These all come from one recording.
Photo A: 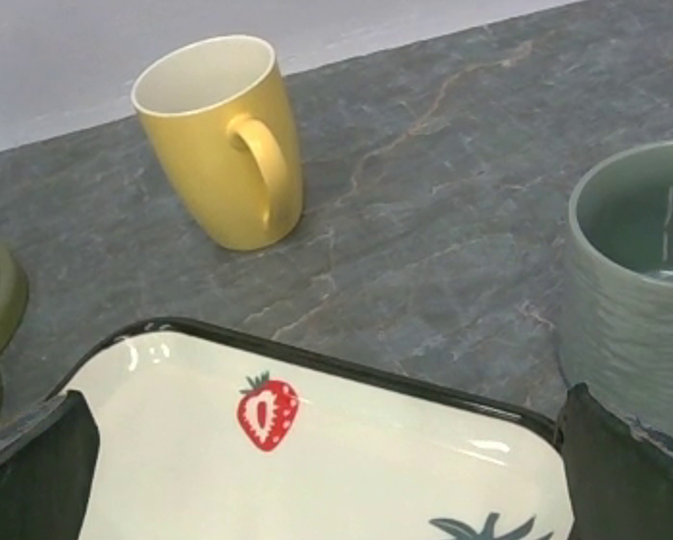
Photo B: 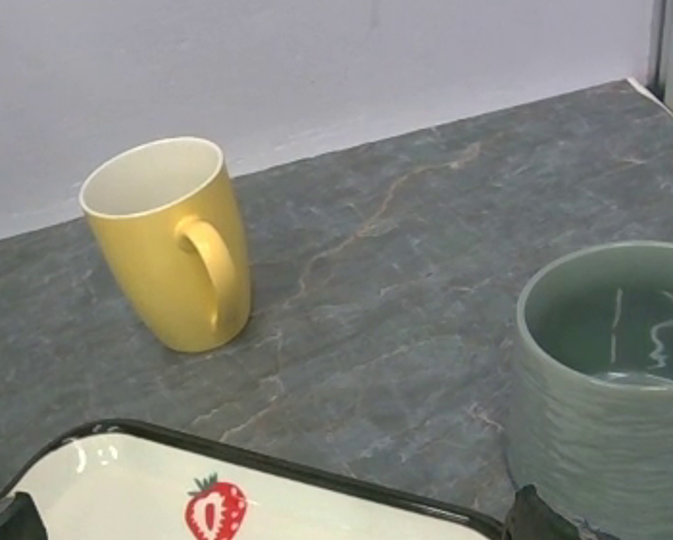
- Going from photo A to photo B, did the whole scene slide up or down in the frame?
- down
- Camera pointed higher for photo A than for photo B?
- no
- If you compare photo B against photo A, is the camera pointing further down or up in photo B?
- up
